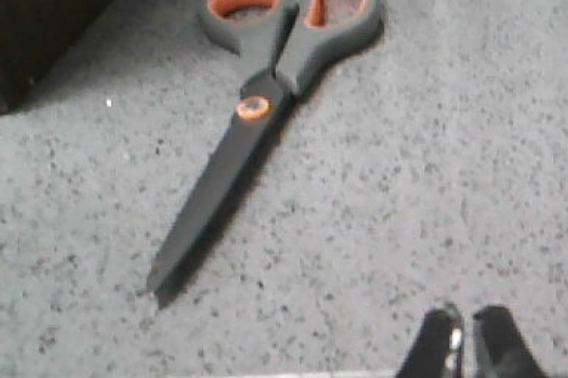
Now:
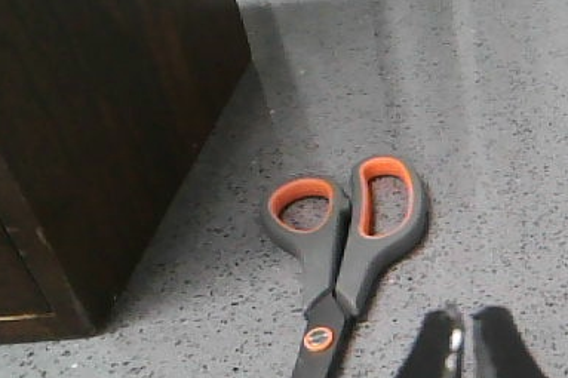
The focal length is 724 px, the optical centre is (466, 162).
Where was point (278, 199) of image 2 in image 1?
[218, 1]
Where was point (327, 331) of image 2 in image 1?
[262, 100]
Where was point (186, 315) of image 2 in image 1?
[109, 98]
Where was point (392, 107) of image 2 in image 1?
out of view
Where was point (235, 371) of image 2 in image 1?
[159, 143]
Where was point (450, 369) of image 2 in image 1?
on the gripper
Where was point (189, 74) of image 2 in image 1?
out of view
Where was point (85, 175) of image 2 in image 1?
out of view
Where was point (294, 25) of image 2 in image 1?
out of view
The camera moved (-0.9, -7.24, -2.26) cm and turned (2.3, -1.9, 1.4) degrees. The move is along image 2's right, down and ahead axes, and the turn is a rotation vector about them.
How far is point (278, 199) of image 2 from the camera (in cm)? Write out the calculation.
Same point in image 1: (218, 1)
Lens distortion: small
Corrected for the turn = (218, 1) rotated by (-2.3, 1.9, -1.4) degrees = (243, 38)
Disparity in y = 38 - 199 = -161 px
Pixels from centre = 38 - 162 = -124 px
Depth = (focal length * move down - pixels from centre * move ahead) / disparity = (724 * (-7.24) - (-124) * (-2.26)) / (-161) = (-5241.76 - 280.24) / (-161) = -5522 / (-161) = 34.3 cm
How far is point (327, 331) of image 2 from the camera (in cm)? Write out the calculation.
Same point in image 1: (262, 100)
Lens distortion: small
Corrected for the turn = (262, 100) rotated by (-2.3, 1.9, -1.4) degrees = (287, 134)
Disparity in y = 134 - 331 = -197 px
Pixels from centre = 134 - 162 = -28 px
Depth = (focal length * move down - pixels from centre * move ahead) / disparity = (724 * (-7.24) - (-28) * (-2.26)) / (-197) = (-5241.76 - 63.28) / (-197) = -5305.04 / (-197) = 26.9 cm
